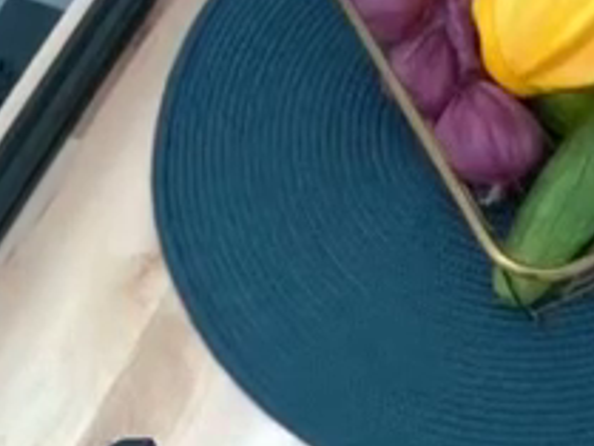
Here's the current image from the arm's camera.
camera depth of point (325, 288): 17.6in
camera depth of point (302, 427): 16.6in
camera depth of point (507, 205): 17.5in
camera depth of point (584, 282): 16.5in
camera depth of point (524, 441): 15.8in
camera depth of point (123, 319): 18.1in
